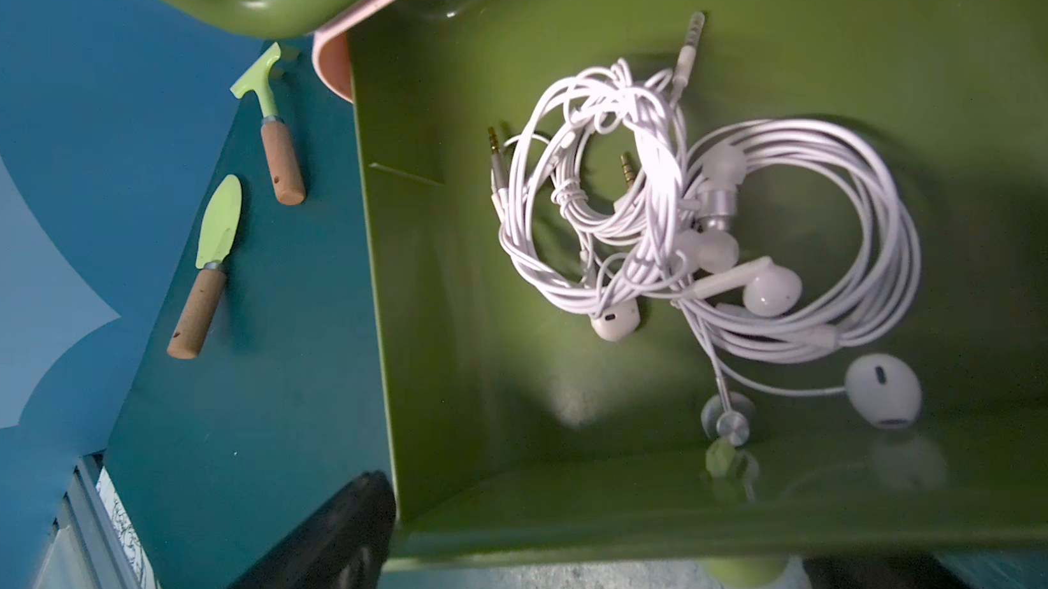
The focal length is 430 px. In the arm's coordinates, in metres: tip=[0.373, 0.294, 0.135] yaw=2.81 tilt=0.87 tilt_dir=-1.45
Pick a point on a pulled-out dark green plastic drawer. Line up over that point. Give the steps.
Pulled-out dark green plastic drawer: at (433, 296)
Going straight down, the gripper lands at: (702, 456)
Gap right in the picture ≈ -0.072 m
Gap up in the picture ≈ 0.056 m
Picture right, in the arm's axes = (cos(yaw), sin(yaw)) = (cos(2.81), sin(2.81)) = (-0.946, 0.326)
Picture up, in the arm's axes = (-sin(yaw), cos(yaw)) = (-0.326, -0.946)
Move = gap right × picture right + gap up × picture up = -0.072 × (-0.946, 0.326) + 0.056 × (-0.326, -0.946) = (0.050, -0.076) m
Target = tip + move = (0.373, 0.294) + (0.050, -0.076) = (0.423, 0.218) m
Distance to move = √(0.050² + (-0.076)²) = 0.091 m
Lined up before moving (within 0.02 m)? 0.091 ≥ 0.02, so no
